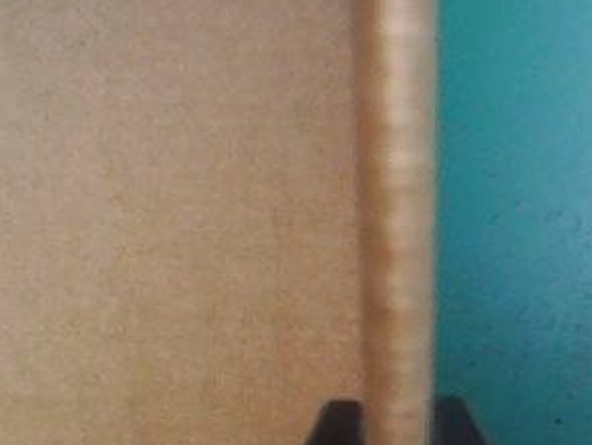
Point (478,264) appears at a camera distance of 36.8 centimetres.
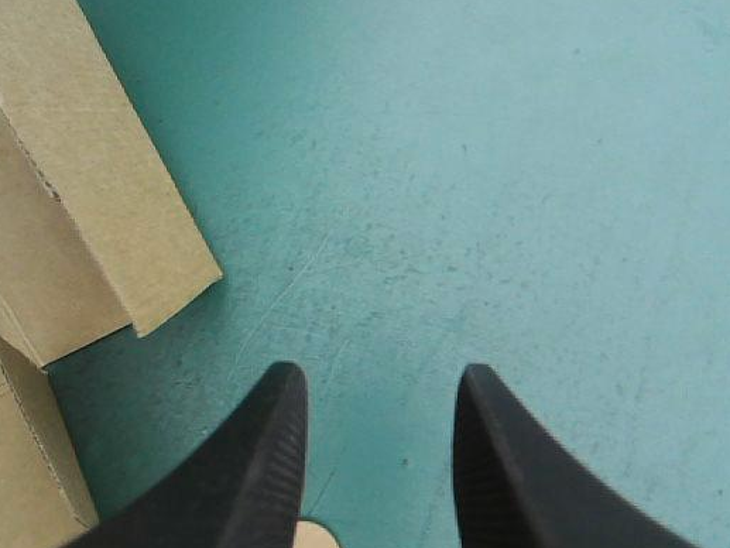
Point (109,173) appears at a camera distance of 32.0 centimetres.
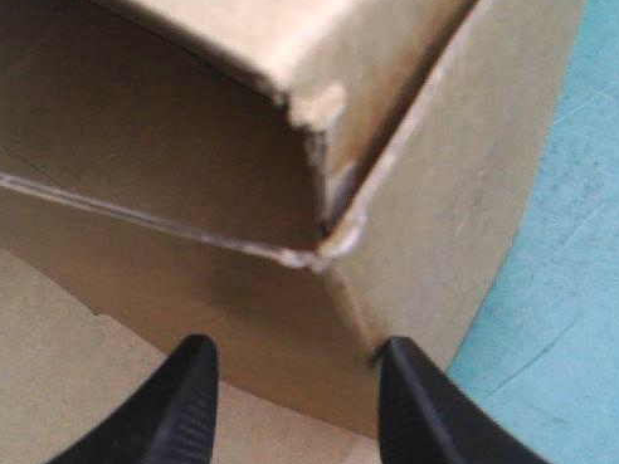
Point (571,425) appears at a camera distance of 23.2 centimetres.
